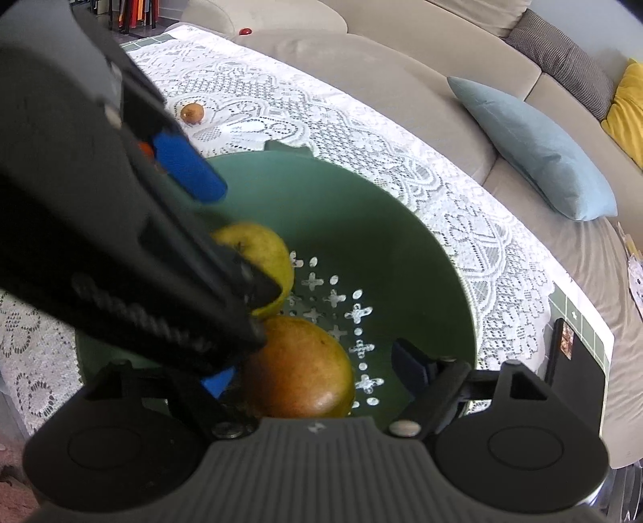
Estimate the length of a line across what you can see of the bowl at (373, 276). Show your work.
Actual size ≈ 10.9 cm
Edges: (283, 308), (407, 209)
Size in the image = √((407 − 283)² + (308 − 209)²) = 159 px
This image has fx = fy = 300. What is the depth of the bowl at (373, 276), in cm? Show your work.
Depth = focal length × actual size ÷ size in the image = 300 × 10.9 ÷ 159 = 20.6 cm
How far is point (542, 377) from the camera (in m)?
0.242
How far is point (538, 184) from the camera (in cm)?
47.0
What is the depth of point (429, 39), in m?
0.828
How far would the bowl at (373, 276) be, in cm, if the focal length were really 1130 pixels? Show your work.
Depth = focal length × actual size ÷ size in the image = 1130 × 10.9 ÷ 159 = 77.5 cm
